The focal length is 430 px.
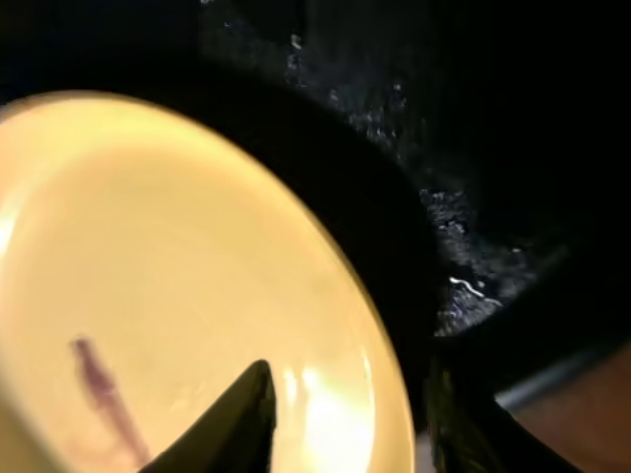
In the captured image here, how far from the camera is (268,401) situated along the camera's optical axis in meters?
0.090

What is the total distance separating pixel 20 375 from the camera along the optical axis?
0.588 ft

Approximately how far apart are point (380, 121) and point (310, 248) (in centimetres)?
3.8

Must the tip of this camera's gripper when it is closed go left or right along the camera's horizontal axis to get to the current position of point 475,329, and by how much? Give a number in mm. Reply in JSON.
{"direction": "right", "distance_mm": 38}

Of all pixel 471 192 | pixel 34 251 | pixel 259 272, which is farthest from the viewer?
pixel 34 251

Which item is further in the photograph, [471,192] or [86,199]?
[86,199]

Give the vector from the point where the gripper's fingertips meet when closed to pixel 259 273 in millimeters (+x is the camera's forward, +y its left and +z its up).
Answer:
(31, 21, 24)

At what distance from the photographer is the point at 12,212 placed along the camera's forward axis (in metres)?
0.154

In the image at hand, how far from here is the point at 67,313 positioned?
16.3cm

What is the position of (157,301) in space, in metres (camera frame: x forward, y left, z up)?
(0.144, 0.052, -0.022)

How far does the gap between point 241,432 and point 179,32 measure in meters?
0.096

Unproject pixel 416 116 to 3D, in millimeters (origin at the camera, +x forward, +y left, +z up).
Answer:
(98, -24, 28)

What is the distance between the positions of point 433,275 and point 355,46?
0.060 meters

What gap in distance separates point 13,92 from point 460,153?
0.438ft

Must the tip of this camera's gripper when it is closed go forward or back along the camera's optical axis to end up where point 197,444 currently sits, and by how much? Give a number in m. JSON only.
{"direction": "back", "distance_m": 0.033}

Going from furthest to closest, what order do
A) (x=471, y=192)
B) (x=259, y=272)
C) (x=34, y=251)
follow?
(x=34, y=251) → (x=259, y=272) → (x=471, y=192)

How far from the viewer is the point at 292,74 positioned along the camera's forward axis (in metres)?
0.104

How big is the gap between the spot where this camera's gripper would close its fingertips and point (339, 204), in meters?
0.047

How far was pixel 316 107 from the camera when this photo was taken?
0.105 metres

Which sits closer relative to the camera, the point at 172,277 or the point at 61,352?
the point at 172,277

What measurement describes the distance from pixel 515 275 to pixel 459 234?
18 mm

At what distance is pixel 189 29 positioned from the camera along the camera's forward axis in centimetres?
10.8

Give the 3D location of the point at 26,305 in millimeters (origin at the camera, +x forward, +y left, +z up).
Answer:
(168, 110, -26)

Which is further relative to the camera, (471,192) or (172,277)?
(172,277)

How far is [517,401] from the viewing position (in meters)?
0.120

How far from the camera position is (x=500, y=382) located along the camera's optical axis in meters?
0.118
